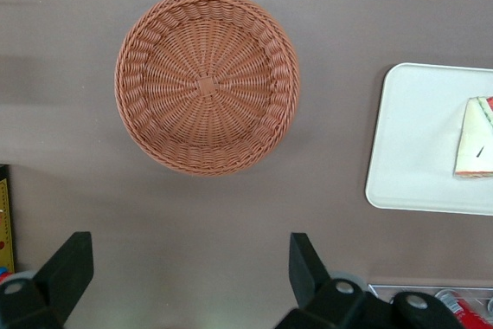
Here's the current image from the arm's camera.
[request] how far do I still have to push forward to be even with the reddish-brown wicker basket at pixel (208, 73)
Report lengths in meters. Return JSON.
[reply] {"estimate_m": 0.43}
